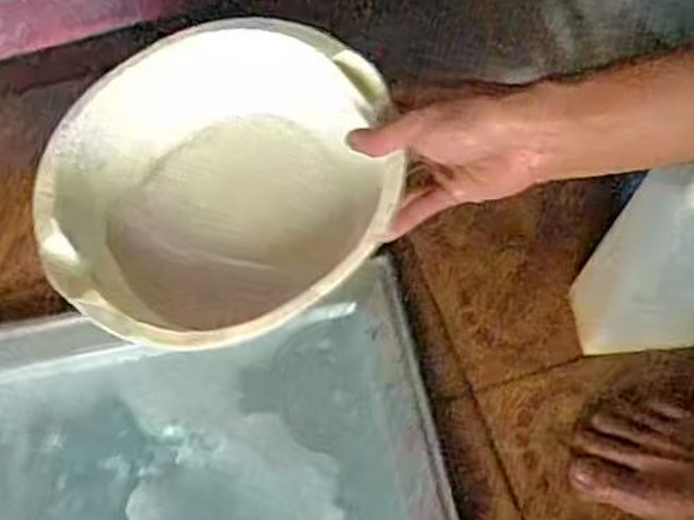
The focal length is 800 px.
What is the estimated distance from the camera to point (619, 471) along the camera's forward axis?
55.9 cm

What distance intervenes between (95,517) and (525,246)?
1.258 ft

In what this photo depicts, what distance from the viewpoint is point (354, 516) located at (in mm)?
559

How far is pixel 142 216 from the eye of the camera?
0.59 meters

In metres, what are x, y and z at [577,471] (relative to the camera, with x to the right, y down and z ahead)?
(0.165, 0.151, 0.564)

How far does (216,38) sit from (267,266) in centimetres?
16.7

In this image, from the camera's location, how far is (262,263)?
1.889 ft

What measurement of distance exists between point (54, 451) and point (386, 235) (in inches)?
11.70

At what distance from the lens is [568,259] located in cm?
63.5

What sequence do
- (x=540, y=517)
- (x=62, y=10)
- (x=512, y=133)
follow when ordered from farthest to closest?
(x=62, y=10) → (x=540, y=517) → (x=512, y=133)

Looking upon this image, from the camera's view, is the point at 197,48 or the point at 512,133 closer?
the point at 512,133

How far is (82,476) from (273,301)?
7.49 inches

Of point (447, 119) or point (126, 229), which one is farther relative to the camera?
point (126, 229)

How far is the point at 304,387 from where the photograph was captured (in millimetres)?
600

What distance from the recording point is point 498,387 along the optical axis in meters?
0.61

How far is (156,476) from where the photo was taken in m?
0.57

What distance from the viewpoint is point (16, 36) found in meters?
0.73

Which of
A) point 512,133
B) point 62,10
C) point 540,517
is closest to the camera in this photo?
point 512,133

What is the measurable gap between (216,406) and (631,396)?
31.1 centimetres

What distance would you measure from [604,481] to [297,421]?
0.22 metres

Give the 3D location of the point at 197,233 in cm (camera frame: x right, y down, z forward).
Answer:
(-11.1, -1.9, 58.9)

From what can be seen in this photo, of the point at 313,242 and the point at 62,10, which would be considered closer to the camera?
the point at 313,242

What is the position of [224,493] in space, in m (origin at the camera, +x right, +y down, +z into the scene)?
(-0.088, 0.168, 0.568)
